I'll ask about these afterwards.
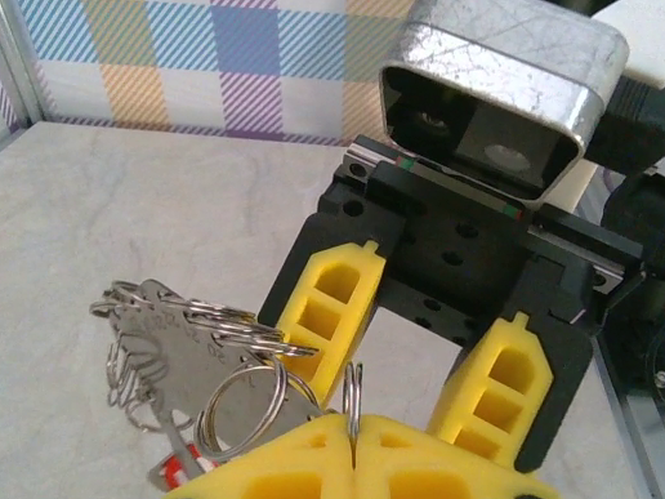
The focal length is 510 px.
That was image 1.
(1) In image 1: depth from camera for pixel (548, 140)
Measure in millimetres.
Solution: About 92 millimetres
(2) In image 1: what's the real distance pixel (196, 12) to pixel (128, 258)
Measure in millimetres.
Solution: About 354 millimetres
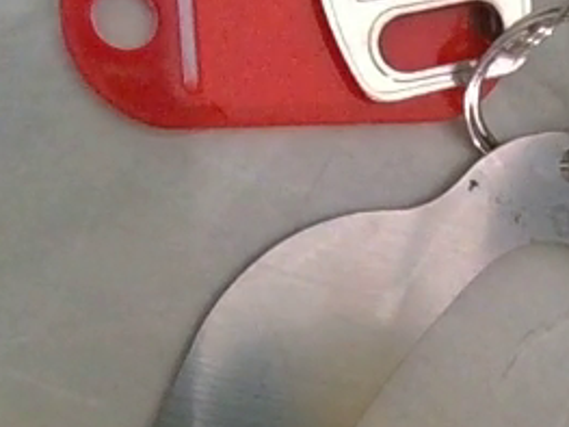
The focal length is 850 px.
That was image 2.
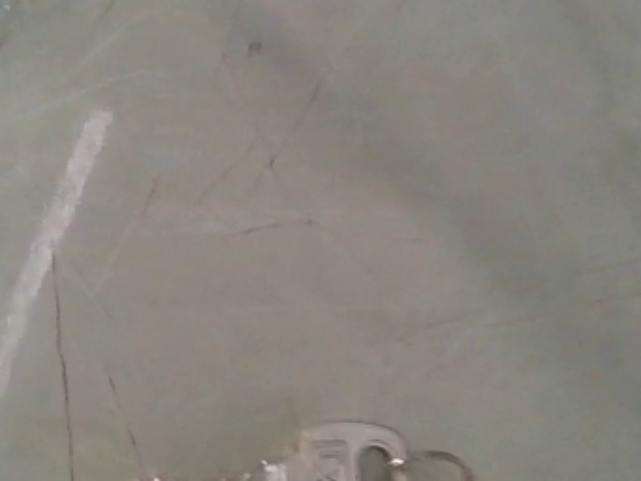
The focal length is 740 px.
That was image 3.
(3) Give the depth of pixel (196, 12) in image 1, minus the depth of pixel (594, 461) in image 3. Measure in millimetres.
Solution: 530 millimetres
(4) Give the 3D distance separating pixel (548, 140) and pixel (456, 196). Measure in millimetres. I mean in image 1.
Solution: About 55 millimetres
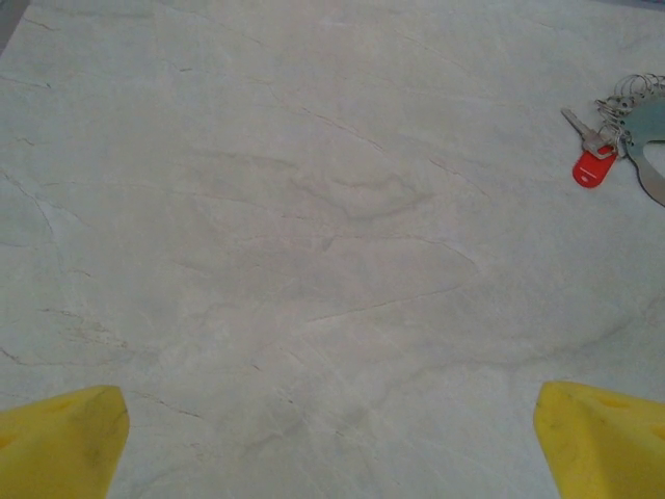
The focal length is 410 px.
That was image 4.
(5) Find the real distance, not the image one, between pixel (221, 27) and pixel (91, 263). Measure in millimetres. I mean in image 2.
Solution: About 27 millimetres
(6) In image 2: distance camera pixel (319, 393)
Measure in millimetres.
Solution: About 97 millimetres
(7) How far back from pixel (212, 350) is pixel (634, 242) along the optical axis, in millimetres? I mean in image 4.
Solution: About 53 millimetres
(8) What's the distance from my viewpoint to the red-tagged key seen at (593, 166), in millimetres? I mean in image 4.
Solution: About 310 millimetres
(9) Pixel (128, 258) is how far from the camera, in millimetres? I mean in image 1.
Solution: About 524 millimetres
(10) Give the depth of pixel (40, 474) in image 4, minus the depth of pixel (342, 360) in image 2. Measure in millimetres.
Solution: -30 millimetres
